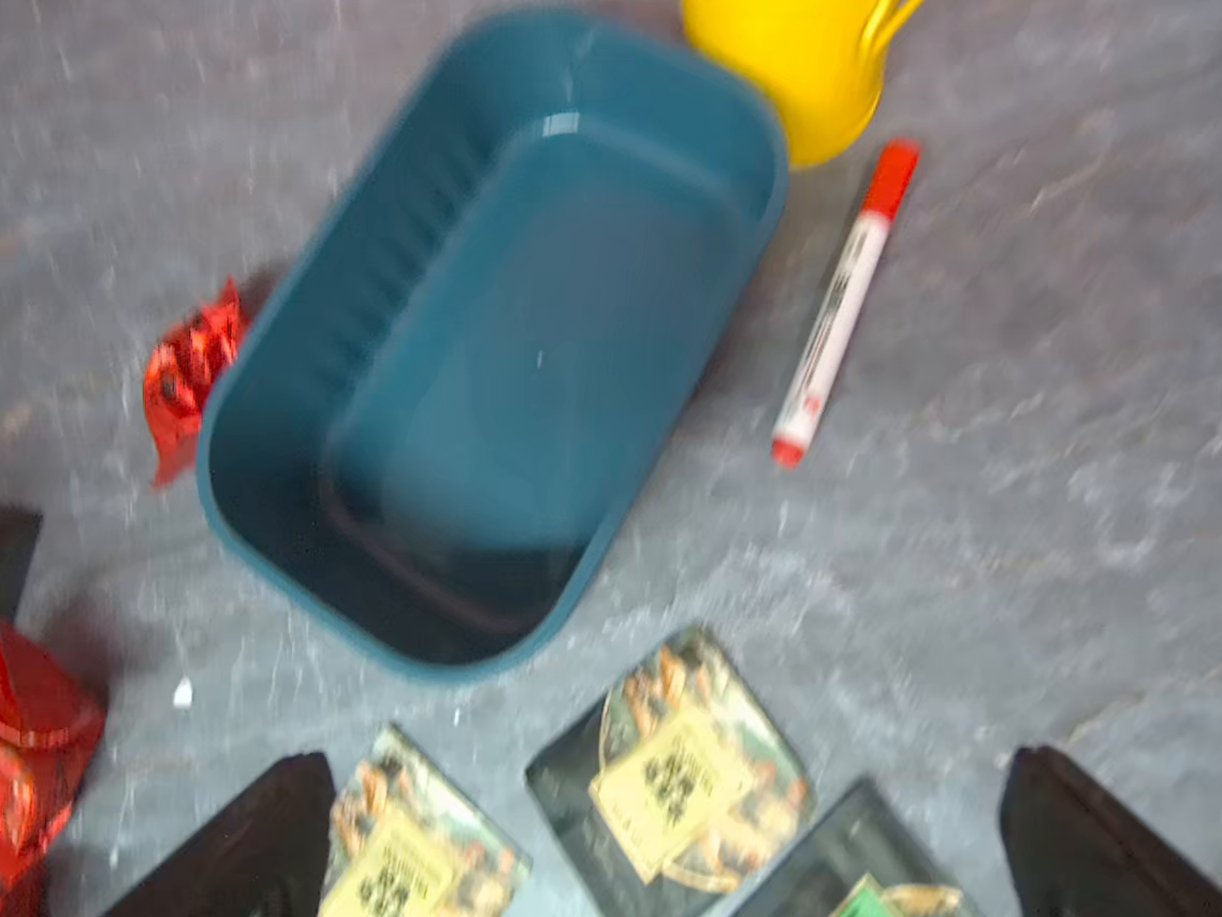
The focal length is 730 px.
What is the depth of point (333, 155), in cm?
38.5
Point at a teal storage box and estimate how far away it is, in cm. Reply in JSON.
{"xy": [459, 384], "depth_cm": 33.6}
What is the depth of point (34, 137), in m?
0.417
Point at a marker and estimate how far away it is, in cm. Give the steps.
Location: (816, 370)
Endpoints: (782, 465), (904, 139)
Span in pixels = sqrt((904 - 782)^2 + (465 - 139)^2) = 348 px
Real span ≈ 14.8 cm
Depth = focal length * real span / span in pixels = 730 * 14.8 / 348 = 31.0 cm
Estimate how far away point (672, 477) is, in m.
0.315
